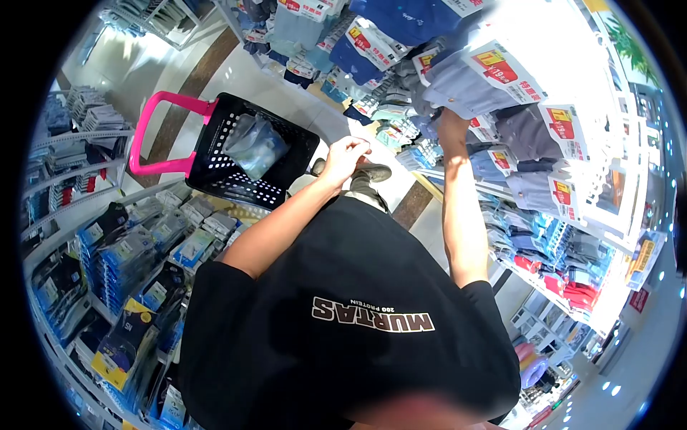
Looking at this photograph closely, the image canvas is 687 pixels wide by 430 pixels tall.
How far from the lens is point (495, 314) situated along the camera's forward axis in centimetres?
27.2

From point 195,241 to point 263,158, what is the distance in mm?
589

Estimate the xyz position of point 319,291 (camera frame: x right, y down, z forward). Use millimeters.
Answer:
(-45, 71, 245)

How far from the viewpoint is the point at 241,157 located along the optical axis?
39.14 inches

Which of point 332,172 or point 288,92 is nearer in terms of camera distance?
point 332,172

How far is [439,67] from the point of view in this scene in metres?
0.232

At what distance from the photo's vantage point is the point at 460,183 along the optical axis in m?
0.372

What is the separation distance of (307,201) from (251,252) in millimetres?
133

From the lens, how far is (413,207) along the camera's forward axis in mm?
1758

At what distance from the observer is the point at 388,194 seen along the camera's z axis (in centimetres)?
155.2

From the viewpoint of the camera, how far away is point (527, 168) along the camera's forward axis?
349 mm

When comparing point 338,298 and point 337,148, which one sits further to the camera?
point 337,148

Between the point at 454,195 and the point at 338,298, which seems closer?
the point at 338,298

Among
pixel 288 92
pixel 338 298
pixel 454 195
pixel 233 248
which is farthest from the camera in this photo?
pixel 288 92

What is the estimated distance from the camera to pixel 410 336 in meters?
0.218

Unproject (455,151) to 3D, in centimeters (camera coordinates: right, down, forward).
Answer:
(18.5, -14.9, 36.7)

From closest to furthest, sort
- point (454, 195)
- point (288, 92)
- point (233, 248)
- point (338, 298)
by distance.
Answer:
1. point (338, 298)
2. point (233, 248)
3. point (454, 195)
4. point (288, 92)

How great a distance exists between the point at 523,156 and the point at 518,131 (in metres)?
0.059

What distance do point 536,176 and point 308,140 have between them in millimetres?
1224

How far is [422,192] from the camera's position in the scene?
1.690 m

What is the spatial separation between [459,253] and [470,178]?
142mm

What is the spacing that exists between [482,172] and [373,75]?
17.01 inches

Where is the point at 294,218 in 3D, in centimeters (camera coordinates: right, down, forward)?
(-11.1, -1.9, 37.3)
